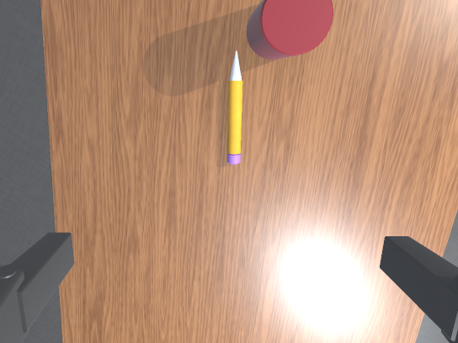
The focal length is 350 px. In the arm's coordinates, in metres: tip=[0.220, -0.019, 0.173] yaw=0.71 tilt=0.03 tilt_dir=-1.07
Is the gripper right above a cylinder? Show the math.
Cylinder: at (290, 22)
Going straight down, the gripper lands at: (211, 148)
Error right in the picture ≈ 0.042 m
Error up in the picture ≈ 0.087 m
Picture right, in the arm's axes = (cos(yaw), sin(yaw)) = (cos(0.71), sin(0.71)) = (0.758, 0.652)
Picture up, in the arm's axes = (-sin(yaw), cos(yaw)) = (-0.652, 0.758)
Move = error right * picture right + error up * picture up = 0.042 * (0.758, 0.652) + 0.087 * (-0.652, 0.758) = (-0.025, 0.093) m
Goal = tip + move = (0.220, -0.019) + (-0.025, 0.093) = (0.195, 0.074) m
Length of the move = sqrt((-0.025)^2 + 0.093^2) = 0.096 m
Lined up (within 0.02 m)? 0.096 >= 0.02, so no
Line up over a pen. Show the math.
Pen: at (234, 113)
Going straight down, the gripper lands at: (211, 148)
Error right in the picture ≈ 0.017 m
Error up in the picture ≈ 0.029 m
Picture right, in the arm's axes = (cos(yaw), sin(yaw)) = (cos(0.71), sin(0.71)) = (0.758, 0.652)
Picture up, in the arm's axes = (-sin(yaw), cos(yaw)) = (-0.652, 0.758)
Move = error right * picture right + error up * picture up = 0.017 * (0.758, 0.652) + 0.029 * (-0.652, 0.758) = (-0.006, 0.033) m
Goal = tip + move = (0.220, -0.019) + (-0.006, 0.033) = (0.214, 0.014) m
Length of the move = sqrt((-0.006)^2 + 0.033^2) = 0.034 m
Lined up before moving (within 0.02 m)? 0.034 >= 0.02, so no
